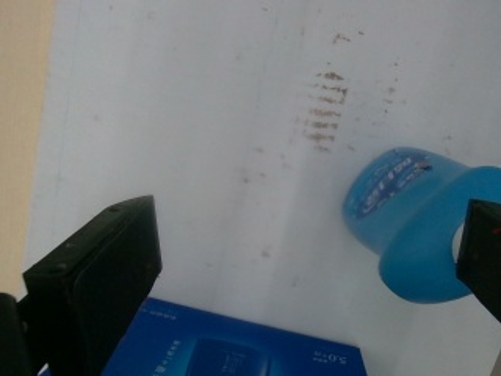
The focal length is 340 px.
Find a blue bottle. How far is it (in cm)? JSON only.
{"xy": [414, 188], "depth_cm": 20.1}
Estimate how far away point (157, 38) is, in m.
0.308
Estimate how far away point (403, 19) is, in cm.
30.9
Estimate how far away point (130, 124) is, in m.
0.320
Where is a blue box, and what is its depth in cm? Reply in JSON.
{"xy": [183, 340], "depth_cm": 29.4}
